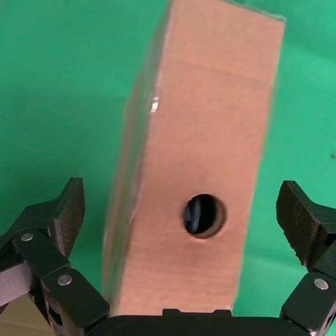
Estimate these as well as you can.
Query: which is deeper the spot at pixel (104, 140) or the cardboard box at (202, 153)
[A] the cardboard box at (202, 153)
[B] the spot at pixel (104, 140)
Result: [B]
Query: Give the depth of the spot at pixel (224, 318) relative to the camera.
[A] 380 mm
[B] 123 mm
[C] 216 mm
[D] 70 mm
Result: [D]
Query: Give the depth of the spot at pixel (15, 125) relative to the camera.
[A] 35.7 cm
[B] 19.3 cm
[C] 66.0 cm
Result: [A]
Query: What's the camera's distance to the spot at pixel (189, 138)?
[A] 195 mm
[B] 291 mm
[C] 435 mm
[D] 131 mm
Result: [D]
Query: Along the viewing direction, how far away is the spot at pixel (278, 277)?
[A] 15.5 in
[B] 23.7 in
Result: [A]
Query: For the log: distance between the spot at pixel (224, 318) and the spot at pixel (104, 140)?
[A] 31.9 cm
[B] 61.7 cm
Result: [A]
